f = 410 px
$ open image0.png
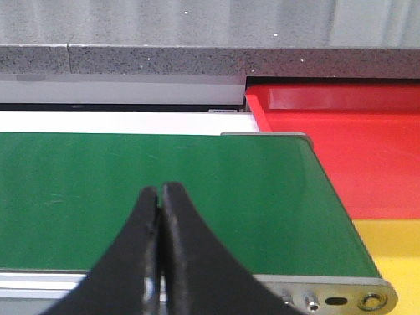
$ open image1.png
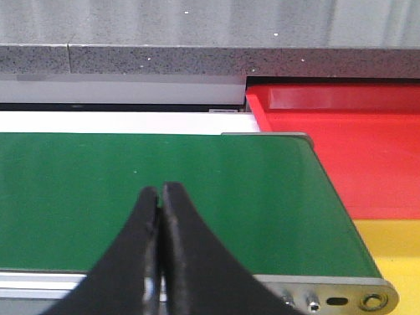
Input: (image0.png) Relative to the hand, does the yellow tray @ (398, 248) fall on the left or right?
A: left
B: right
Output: B
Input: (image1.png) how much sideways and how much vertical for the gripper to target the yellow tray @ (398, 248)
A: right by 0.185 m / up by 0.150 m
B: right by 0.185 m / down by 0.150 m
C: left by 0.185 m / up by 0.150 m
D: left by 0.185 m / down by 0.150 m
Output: B
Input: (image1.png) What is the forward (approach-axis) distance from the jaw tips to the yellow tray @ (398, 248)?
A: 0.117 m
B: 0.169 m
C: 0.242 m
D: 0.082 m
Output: B
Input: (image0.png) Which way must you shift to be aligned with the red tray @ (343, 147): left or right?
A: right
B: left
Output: A
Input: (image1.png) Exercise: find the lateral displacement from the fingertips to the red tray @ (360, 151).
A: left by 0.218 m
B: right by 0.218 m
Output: B
